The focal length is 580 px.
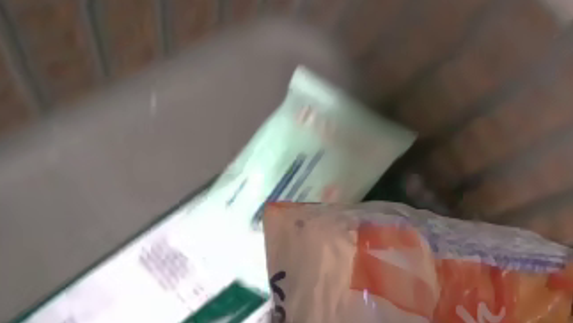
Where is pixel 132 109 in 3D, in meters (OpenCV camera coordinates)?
(-0.089, -0.031, 0.350)

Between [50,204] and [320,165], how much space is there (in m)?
0.147

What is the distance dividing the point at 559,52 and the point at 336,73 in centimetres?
16.0

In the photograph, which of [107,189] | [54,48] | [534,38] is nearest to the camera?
[534,38]

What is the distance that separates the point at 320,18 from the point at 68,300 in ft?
0.734

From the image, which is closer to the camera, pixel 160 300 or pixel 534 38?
pixel 534 38

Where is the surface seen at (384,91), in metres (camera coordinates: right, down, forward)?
(0.064, -0.046, 0.371)

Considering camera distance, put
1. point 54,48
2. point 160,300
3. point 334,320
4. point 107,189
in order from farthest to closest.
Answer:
point 107,189 > point 160,300 > point 54,48 > point 334,320

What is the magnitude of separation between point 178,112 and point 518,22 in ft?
0.658

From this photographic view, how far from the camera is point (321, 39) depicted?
387 millimetres

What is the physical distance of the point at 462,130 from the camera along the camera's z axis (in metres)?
0.332

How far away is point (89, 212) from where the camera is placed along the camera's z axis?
0.325m

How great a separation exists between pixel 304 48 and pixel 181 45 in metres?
0.082

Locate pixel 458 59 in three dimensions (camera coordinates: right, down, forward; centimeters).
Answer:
(9.5, -5.6, 30.9)

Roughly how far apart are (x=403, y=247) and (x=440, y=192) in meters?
0.300

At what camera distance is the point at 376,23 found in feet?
1.131

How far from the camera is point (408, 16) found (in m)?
0.321

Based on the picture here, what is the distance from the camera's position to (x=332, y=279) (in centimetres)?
8.0

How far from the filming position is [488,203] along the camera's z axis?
343mm

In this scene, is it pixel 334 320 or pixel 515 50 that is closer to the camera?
pixel 334 320

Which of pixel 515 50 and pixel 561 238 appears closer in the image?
pixel 515 50

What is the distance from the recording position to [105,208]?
32.8 cm

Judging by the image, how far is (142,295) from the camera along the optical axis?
309mm
